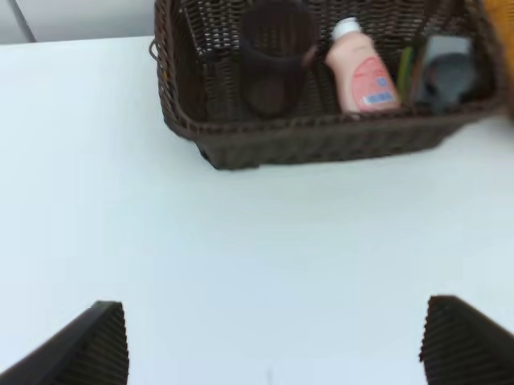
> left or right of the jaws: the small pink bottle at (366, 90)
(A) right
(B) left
A
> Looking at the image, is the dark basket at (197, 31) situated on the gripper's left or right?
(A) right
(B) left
B
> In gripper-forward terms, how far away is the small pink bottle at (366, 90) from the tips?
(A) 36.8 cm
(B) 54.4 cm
A
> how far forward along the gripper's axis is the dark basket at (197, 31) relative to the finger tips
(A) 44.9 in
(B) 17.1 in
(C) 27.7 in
B
